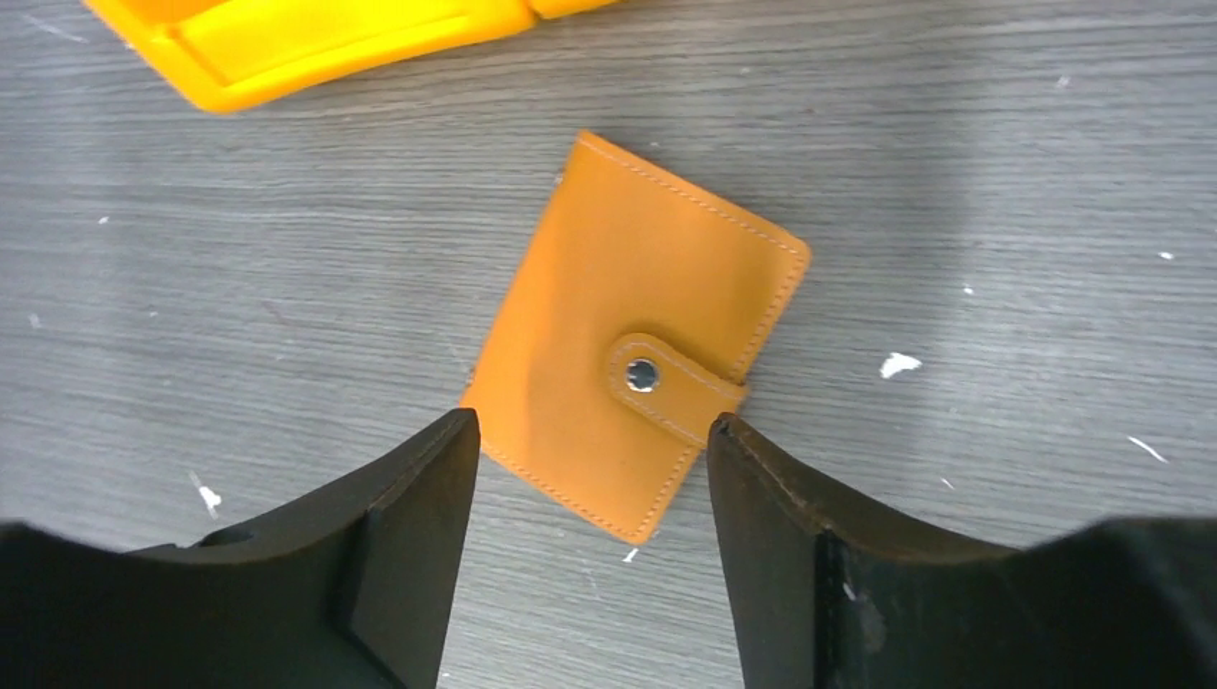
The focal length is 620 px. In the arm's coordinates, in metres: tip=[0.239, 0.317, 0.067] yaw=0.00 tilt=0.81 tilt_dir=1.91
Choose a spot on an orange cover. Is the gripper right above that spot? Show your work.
Orange cover: at (656, 279)
Going straight down, the gripper lands at: (626, 401)
Offset right in the picture ≈ 0.008 m
Offset up in the picture ≈ 0.035 m
Picture right, in the arm's axes = (cos(yaw), sin(yaw)) = (cos(0.00), sin(0.00)) = (1.000, 0.000)
Picture up, in the arm's axes = (-sin(yaw), cos(yaw)) = (0.000, 1.000)
Move = offset right × picture right + offset up × picture up = 0.008 × (1.000, 0.000) + 0.035 × (0.000, 1.000) = (0.008, 0.035) m
Goal = tip + move = (0.239, 0.317) + (0.008, 0.035) = (0.247, 0.352) m
Length of the move = √(0.008² + 0.035²) = 0.036 m
Lined up (within 0.02 m)? 0.036 ≥ 0.02, so no
